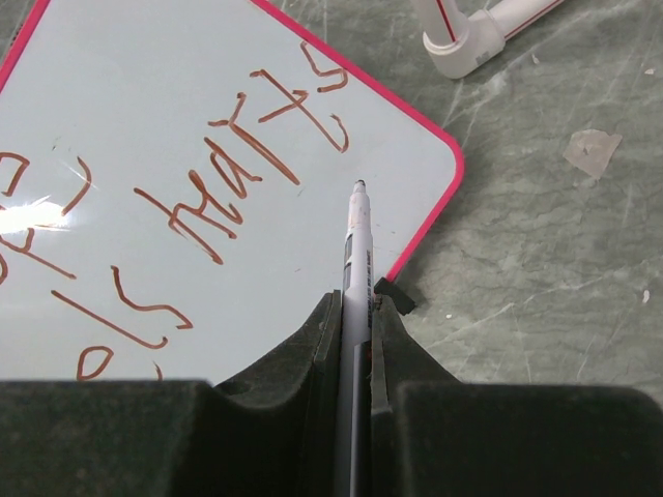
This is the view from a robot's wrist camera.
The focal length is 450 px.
is point 226,86 further away than 730 mm from cam
Write 1 for yes and 0 for no.
Answer: 0
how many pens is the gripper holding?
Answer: just one
Give the depth of point 269,65 relative to the camera. Report lengths in millimeters.
Answer: 291
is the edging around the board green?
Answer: no, it's pinkish red
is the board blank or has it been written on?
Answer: it's been written on in brownish-red strokes.
Does the camera see point 221,22 from a shorter distance than the marker at pixel 356,249? Write 1 for yes and 0 for no.
Answer: 0
